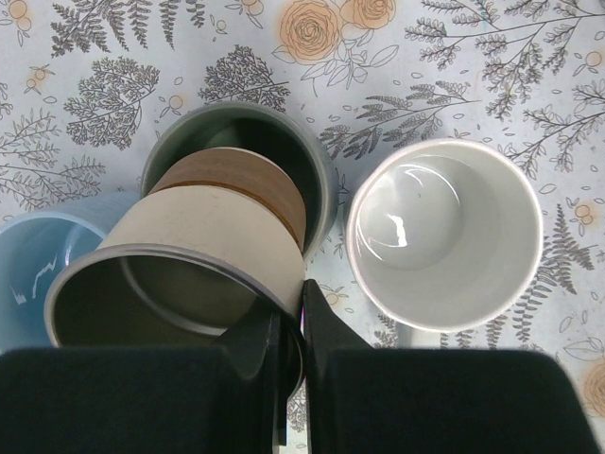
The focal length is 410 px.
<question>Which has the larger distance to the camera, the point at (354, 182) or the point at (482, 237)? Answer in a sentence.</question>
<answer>Of the two, the point at (354, 182) and the point at (482, 237), the farther is the point at (354, 182).</answer>
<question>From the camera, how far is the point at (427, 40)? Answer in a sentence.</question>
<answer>The picture puts the point at (427, 40) at a depth of 0.253 m.</answer>
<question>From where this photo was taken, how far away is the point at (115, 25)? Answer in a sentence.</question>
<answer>The distance from the camera to the point at (115, 25) is 0.265 m.</answer>
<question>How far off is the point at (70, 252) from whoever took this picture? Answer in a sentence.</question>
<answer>Seen from the camera, the point at (70, 252) lies at a depth of 0.277 m.</answer>
